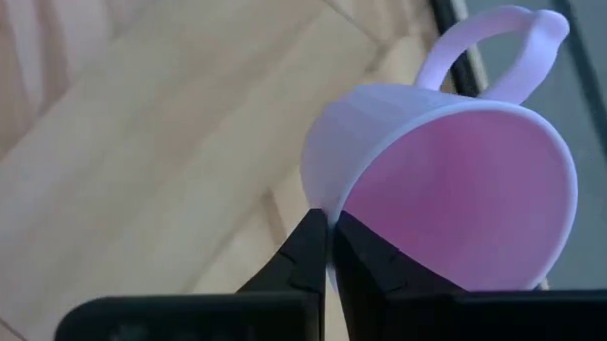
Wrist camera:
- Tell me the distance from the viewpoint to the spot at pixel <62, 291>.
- approx. 0.277 m
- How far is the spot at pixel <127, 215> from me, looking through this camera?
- approx. 0.288 m
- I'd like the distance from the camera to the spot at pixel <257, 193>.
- approx. 0.302 m
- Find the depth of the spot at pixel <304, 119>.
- approx. 0.312 m
